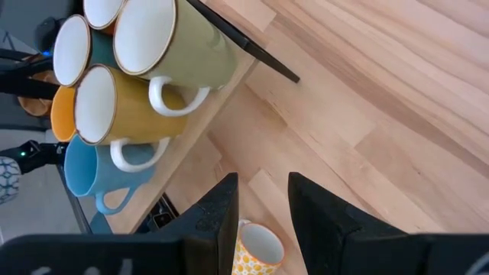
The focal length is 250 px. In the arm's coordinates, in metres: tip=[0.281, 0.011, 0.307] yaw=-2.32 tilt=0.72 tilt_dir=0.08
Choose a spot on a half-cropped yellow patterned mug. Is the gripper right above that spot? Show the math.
Half-cropped yellow patterned mug: pixel (258, 251)
Spot straight below the gripper: (363, 169)
Offset right in the picture ≈ -0.156 m
Offset up in the picture ≈ -0.137 m
Picture right, in the arm's axes = (cos(yaw), sin(yaw)) = (cos(-2.32), sin(-2.32)) = (-0.681, -0.732)
Picture up, in the arm's axes = (-sin(yaw), cos(yaw)) = (0.732, -0.681)
Move = offset right × picture right + offset up × picture up = -0.156 × (-0.681, -0.732) + (-0.137) × (0.732, -0.681) = (0.006, 0.207) m
New position = tip + move = (0.281, 0.011) + (0.006, 0.207) = (0.287, 0.218) m
Length of the move = √(0.006² + 0.207²) = 0.207 m
Lined up (within 0.02 m)? 0.207 ≥ 0.02, so no
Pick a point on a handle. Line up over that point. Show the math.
Handle: pixel (158, 81)
Spot straight below the gripper: (363, 169)
Offset right in the picture ≈ -0.166 m
Offset up in the picture ≈ 0.095 m
Picture right, in the arm's axes = (cos(yaw), sin(yaw)) = (cos(-2.32), sin(-2.32)) = (-0.681, -0.732)
Picture up, in the arm's axes = (-sin(yaw), cos(yaw)) = (0.732, -0.681)
Move = offset right × picture right + offset up × picture up = -0.166 × (-0.681, -0.732) + 0.095 × (0.732, -0.681) = (0.183, 0.057) m
New position = tip + move = (0.281, 0.011) + (0.183, 0.057) = (0.464, 0.068) m
Length of the move = √(0.183² + 0.057²) = 0.192 m
Lined up already (within 0.02 m)? 0.192 ≥ 0.02, so no
